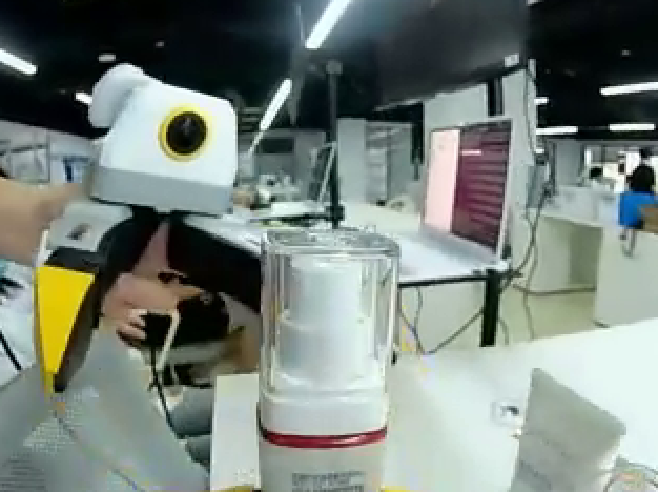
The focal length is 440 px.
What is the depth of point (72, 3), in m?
2.763
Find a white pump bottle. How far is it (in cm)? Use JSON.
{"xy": [320, 467], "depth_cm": 9.2}
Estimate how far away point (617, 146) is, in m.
4.501
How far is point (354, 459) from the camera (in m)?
0.093
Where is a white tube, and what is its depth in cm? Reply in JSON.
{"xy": [556, 451], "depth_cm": 16.6}
